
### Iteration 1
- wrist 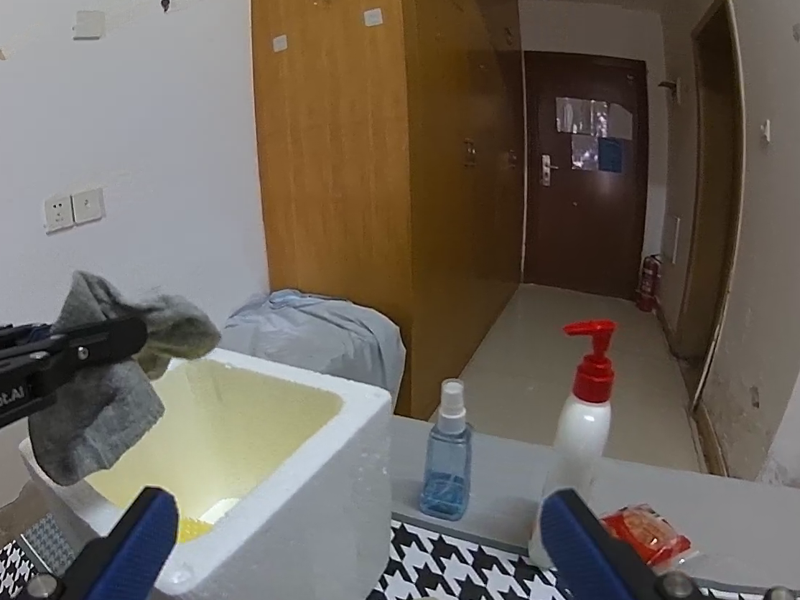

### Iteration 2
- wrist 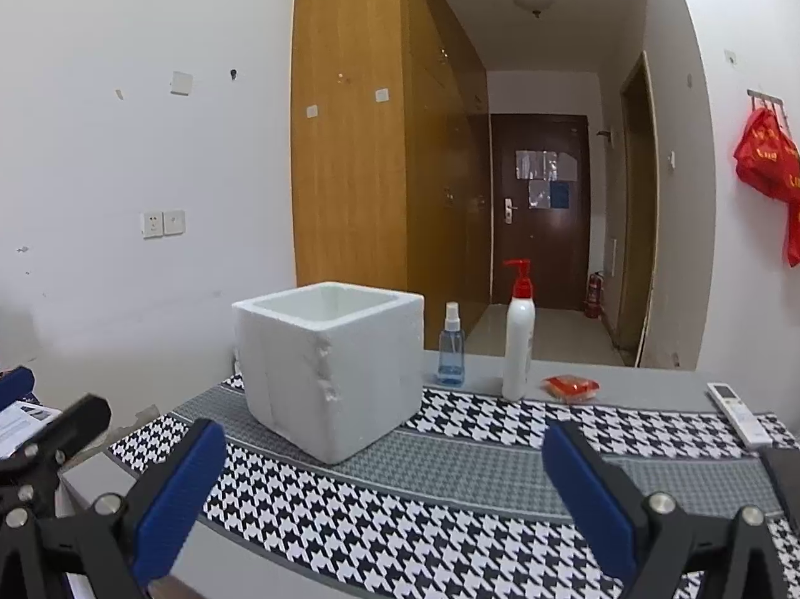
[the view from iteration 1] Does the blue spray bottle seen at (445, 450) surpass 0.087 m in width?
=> no
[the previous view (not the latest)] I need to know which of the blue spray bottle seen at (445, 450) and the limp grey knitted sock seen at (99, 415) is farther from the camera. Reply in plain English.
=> The blue spray bottle lies farther out.
